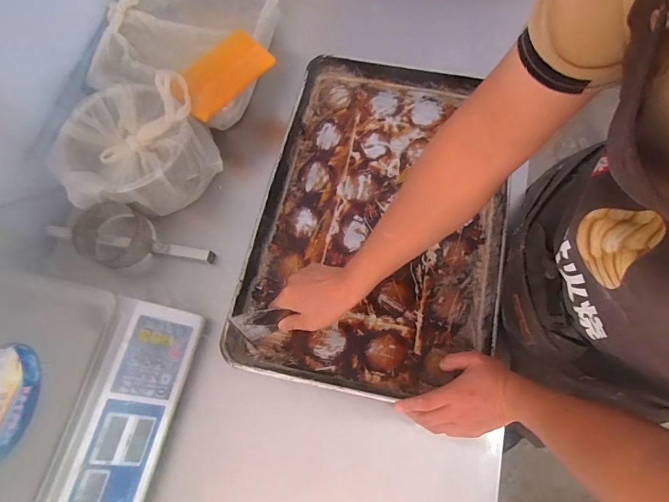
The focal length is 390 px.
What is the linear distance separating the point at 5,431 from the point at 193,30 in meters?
0.69

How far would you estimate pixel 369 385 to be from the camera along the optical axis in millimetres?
608

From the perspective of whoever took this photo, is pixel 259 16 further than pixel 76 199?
Yes

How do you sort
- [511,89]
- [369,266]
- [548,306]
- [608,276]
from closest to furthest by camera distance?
[608,276]
[511,89]
[548,306]
[369,266]

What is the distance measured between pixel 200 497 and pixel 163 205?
45.7 cm

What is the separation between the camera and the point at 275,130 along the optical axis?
0.87 meters

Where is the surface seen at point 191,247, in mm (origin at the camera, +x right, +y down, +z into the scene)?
(-240, -6, 687)

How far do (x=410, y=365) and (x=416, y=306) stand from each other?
3.72 inches

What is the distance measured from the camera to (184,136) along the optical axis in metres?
0.64

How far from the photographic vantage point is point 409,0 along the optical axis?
3.315 ft

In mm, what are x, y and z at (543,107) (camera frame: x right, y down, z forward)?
(177, -121, 319)

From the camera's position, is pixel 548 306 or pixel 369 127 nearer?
pixel 548 306

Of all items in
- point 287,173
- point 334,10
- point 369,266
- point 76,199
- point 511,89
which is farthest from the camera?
point 334,10

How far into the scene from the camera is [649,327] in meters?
0.25

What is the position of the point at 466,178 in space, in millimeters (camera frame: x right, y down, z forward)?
(141, -76, 406)

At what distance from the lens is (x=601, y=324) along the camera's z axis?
330 mm

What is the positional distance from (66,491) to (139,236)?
1.174 feet

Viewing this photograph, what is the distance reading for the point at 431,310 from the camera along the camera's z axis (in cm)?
64.1

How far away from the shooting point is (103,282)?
698mm

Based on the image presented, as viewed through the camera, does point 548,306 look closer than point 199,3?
Yes

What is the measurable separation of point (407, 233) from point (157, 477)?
1.655ft

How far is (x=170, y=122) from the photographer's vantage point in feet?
2.14

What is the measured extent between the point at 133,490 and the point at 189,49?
2.401 feet
